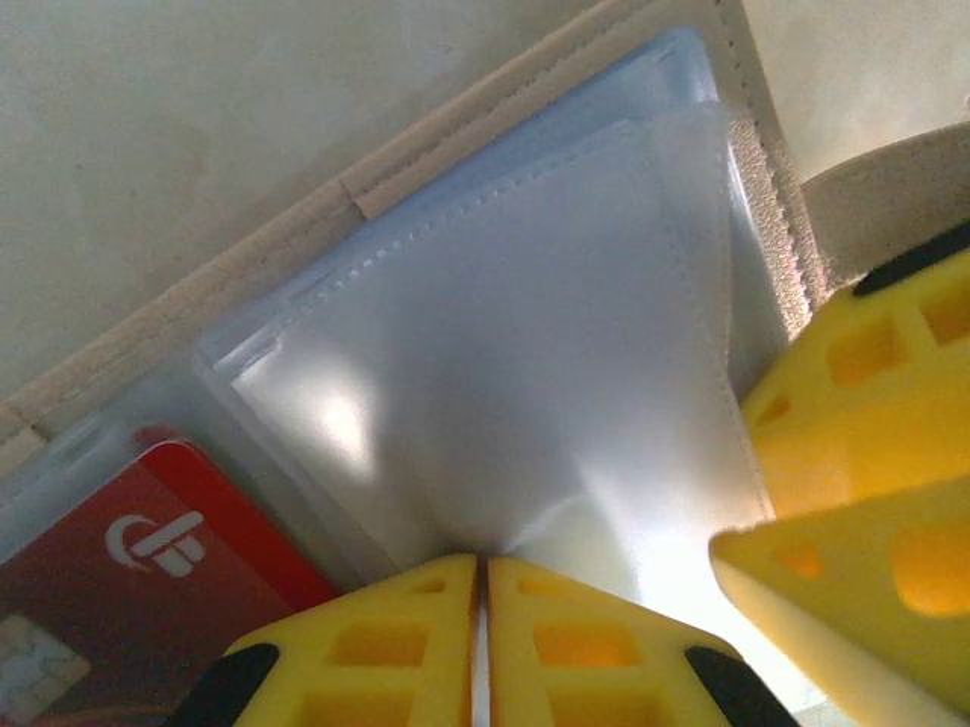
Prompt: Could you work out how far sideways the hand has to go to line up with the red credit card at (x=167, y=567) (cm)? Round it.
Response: From here, 4cm to the left.

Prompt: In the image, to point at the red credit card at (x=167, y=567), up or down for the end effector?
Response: Up, in its own frame.

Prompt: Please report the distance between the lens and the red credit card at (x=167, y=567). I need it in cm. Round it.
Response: 7cm from the camera.

